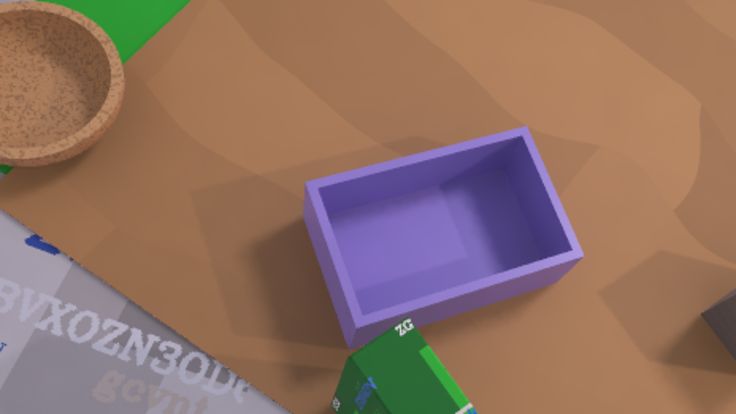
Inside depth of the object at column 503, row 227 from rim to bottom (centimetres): 2.9
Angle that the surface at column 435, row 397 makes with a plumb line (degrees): 90
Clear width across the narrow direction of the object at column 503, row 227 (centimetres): 5.1
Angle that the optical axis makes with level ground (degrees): 66
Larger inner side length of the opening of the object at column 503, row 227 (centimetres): 8.5
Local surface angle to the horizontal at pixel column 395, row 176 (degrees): 90
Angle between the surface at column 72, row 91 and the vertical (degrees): 90
